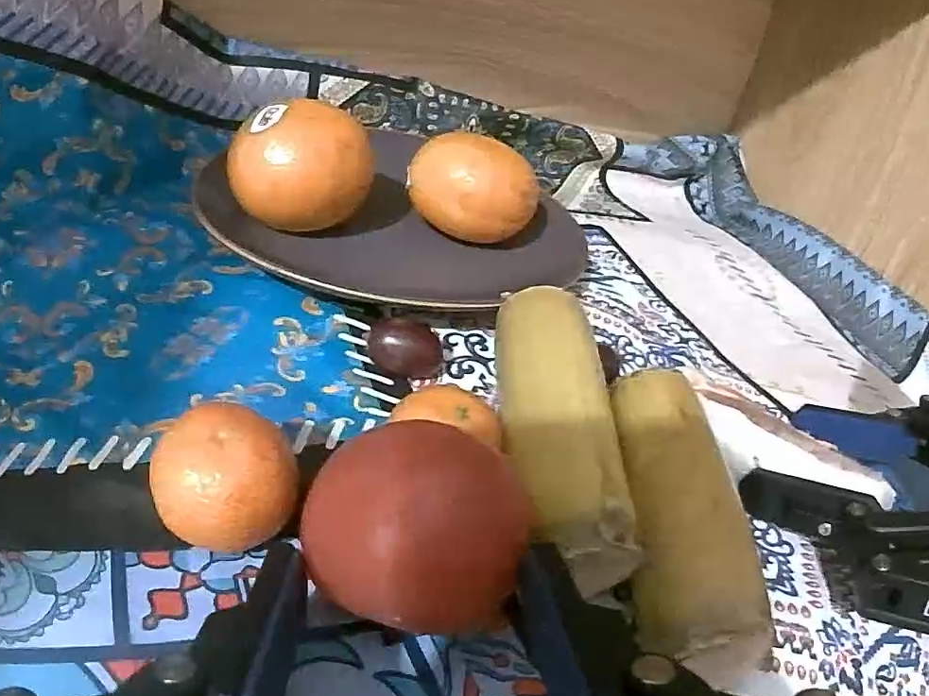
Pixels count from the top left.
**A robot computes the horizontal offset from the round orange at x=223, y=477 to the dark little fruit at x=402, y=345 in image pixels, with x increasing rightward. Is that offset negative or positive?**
positive

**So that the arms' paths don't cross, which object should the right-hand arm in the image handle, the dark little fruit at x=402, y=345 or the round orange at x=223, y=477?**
the dark little fruit

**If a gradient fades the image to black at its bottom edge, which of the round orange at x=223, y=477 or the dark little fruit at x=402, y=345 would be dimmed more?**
the round orange

